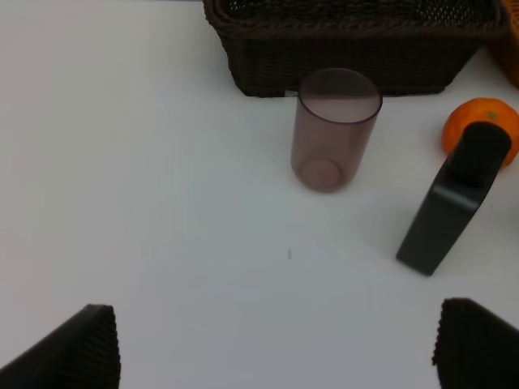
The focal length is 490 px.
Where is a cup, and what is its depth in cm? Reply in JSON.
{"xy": [334, 130], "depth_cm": 38.6}
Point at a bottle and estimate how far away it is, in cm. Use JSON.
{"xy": [454, 207], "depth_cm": 33.9}
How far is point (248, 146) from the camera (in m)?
0.490
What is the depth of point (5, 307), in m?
0.373
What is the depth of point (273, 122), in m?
0.512
